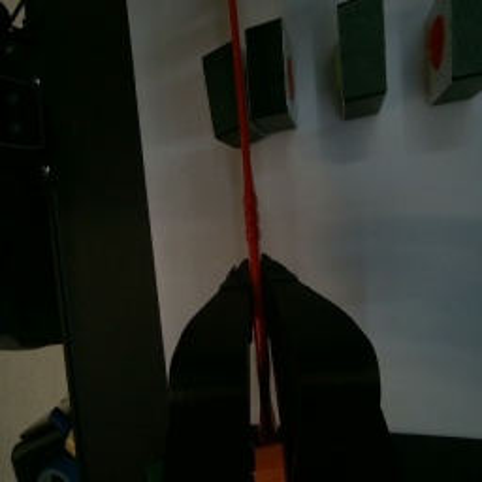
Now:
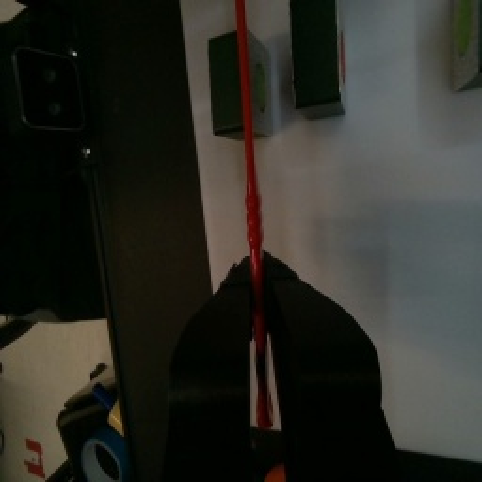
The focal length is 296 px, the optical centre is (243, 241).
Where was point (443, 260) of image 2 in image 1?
[341, 254]
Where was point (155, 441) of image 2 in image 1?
[109, 455]
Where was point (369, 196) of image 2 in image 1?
[283, 206]
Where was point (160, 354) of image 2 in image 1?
[115, 365]
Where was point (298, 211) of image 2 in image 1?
[228, 222]
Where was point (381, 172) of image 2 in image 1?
[290, 185]
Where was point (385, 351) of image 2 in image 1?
hidden
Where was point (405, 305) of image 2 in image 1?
hidden
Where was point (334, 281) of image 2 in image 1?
hidden
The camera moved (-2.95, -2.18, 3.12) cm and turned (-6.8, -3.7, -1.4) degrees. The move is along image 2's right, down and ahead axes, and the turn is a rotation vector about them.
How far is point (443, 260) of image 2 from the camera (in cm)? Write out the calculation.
Match in image 1: (341, 254)
Lens distortion: small
Corrected for the turn = (341, 254) rotated by (6.8, 3.7, 1.4) degrees = (363, 221)
Parallax in x = 363 - 443 = -80 px
Pixels from centre = 363 - 243 = 120 px
Depth = (focal length × move right - pixels from centre × move ahead) / parallax = (296 × (-2.95) - 120 × 3.12) / (-80) = (-873.2 - 374.4) / (-80) = -1247.6 / (-80) = 15.6 cm
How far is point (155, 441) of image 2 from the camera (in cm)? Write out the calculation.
Match in image 1: (109, 455)
Lens distortion: small, but non-square pixels can throw off triangulation
Depth ≈ 25.7 cm
